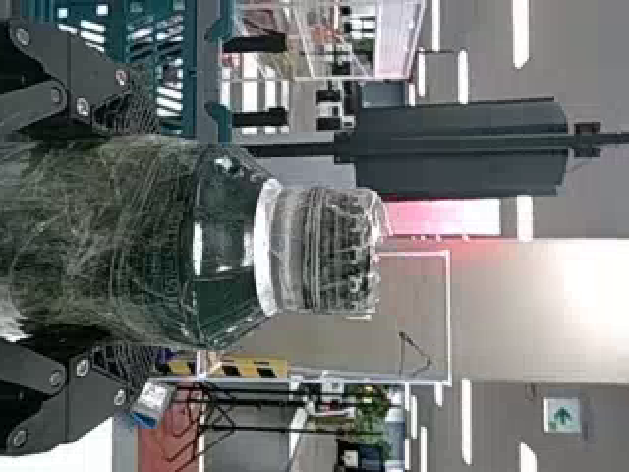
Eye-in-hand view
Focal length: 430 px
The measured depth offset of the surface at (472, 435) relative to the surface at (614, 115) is 2.06m.
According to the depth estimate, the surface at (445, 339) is 2.08m from the camera.
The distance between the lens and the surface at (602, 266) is 2.01m.
